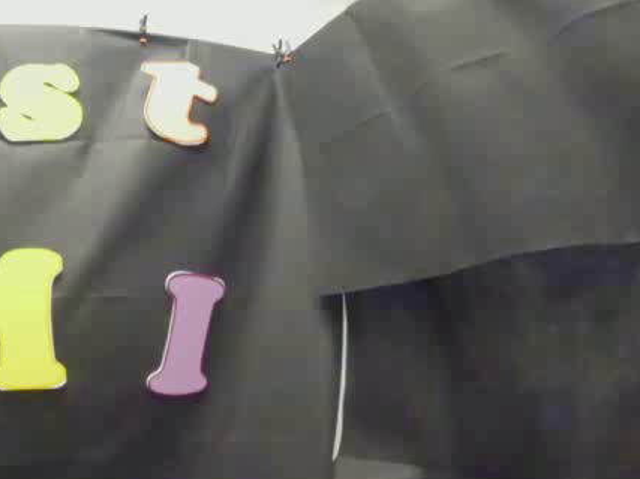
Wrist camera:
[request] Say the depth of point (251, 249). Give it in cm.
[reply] 105.9 centimeters from the camera.
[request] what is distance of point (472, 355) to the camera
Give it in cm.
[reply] I'd say 76.0 centimeters.
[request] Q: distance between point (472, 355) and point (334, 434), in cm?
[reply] Around 38.8 centimeters, point to point.
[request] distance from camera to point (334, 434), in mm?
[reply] The depth is 954 millimeters.
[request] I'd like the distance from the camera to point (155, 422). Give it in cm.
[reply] It's roughly 86.3 centimeters from the lens.
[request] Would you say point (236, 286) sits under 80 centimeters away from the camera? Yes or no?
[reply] No
